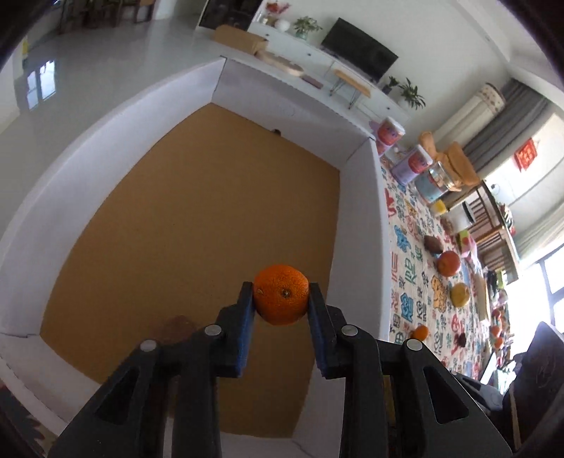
Estimate the distance between the camera and point [420, 113]. 85.0 inches
How far would I have to move to get from point [420, 113] to point [336, 259] in a straight line? 122.1 inches
What distance is there between point [447, 216] and point [392, 228]? 15.8 inches
